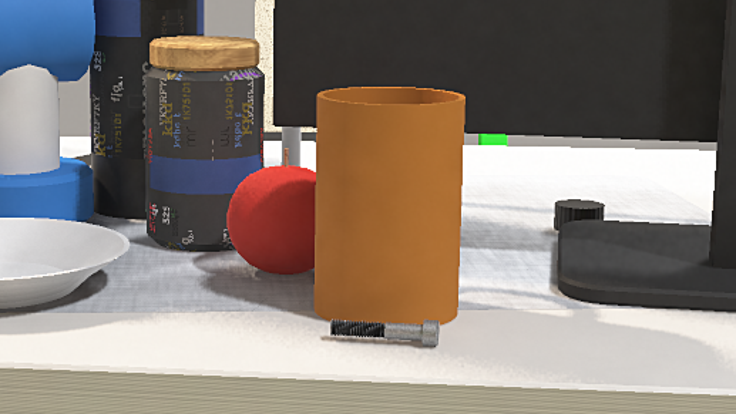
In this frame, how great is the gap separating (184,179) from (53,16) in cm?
14.0

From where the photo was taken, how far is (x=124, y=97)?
0.912 metres

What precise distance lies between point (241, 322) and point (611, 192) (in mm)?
428

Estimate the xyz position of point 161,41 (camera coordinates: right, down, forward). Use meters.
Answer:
(-0.121, -0.097, 0.833)

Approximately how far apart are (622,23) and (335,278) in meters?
0.229

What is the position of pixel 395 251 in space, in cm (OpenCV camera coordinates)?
(1.3, 2.1, 68.6)

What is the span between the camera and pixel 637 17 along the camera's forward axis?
79.6 cm

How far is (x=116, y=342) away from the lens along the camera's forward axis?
664 millimetres

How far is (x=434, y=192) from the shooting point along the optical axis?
0.687 meters

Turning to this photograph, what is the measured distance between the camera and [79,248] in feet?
2.589

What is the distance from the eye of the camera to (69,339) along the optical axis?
66.6cm

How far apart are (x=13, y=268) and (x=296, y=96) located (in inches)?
7.47

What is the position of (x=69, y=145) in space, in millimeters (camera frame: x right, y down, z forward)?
(-256, -53, 1213)

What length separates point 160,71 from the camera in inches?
32.61

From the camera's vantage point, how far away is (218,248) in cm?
84.1

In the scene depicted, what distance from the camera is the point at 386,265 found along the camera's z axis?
2.253 ft
